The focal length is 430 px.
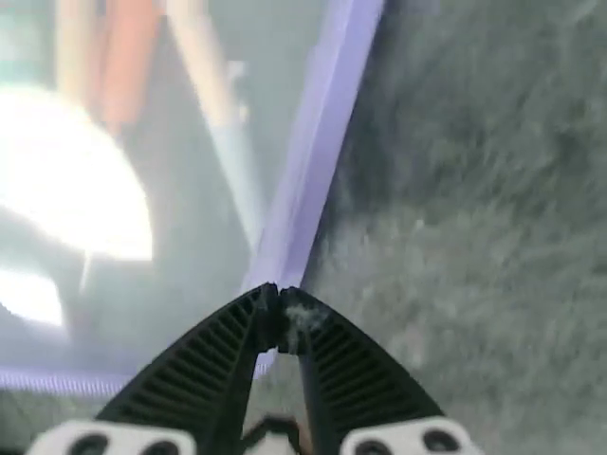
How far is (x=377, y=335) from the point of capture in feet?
0.563

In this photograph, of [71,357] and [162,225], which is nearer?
[162,225]

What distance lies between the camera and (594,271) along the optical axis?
0.520 ft

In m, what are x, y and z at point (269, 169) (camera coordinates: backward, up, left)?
(-0.148, 0.020, 0.015)

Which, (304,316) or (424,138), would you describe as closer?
(304,316)

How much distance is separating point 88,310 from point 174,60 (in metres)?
0.105

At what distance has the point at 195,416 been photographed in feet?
0.268

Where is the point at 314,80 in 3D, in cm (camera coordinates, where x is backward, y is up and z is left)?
(-13.7, 4.7, 0.0)

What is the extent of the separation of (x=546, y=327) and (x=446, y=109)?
0.096 m

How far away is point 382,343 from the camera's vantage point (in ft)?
0.568

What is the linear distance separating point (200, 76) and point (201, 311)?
0.292 ft

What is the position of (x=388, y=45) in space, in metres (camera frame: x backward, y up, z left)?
(-0.133, 0.057, -0.023)

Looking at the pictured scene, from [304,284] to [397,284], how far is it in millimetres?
35

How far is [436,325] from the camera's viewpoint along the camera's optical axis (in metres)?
0.169

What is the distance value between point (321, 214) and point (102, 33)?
0.091 meters

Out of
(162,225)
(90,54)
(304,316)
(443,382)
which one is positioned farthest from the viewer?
(443,382)

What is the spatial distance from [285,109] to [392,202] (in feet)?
0.159

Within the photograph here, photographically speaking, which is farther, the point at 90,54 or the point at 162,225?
the point at 162,225

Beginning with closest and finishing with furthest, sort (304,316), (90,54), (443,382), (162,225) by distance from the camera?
1. (304,316)
2. (90,54)
3. (162,225)
4. (443,382)

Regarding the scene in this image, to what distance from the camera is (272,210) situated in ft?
0.506

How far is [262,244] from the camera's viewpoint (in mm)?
159

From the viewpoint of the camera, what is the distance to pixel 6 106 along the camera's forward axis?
14.2 cm

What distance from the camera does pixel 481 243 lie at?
15.6cm
